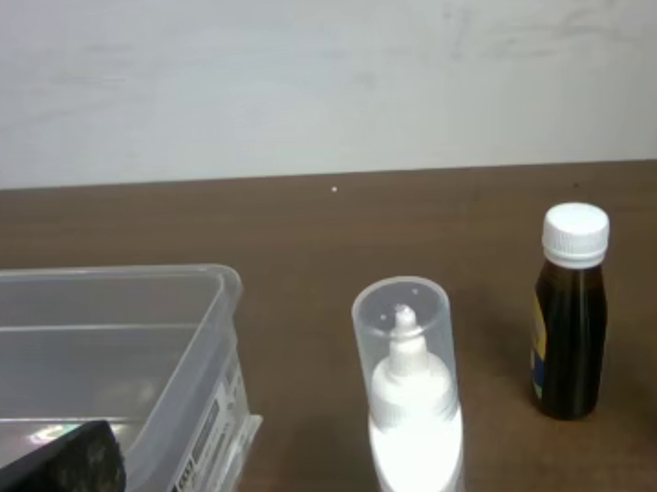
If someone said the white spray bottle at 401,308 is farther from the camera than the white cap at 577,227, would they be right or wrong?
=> wrong
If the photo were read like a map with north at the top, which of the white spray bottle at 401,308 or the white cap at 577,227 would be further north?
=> the white cap
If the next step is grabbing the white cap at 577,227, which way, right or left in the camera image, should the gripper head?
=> right
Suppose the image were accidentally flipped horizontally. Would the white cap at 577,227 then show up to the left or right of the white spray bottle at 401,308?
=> left
